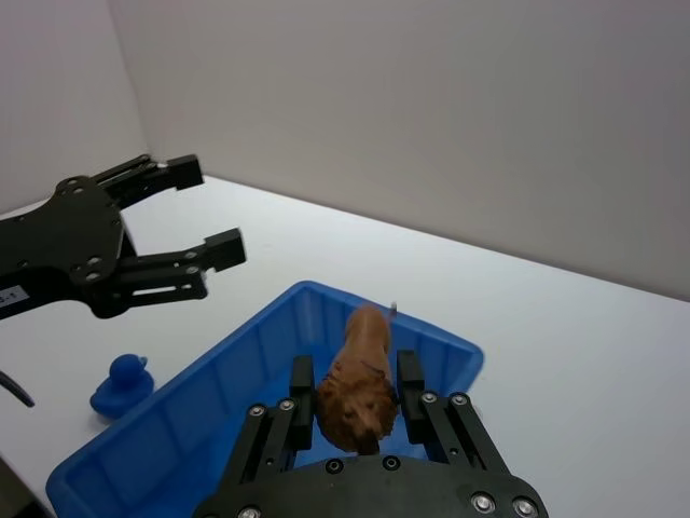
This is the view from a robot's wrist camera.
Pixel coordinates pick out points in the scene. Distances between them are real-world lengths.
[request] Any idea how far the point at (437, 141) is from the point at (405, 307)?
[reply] around 8.8 inches
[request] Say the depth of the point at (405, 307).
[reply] around 18.7 inches
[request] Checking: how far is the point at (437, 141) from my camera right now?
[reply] around 21.5 inches
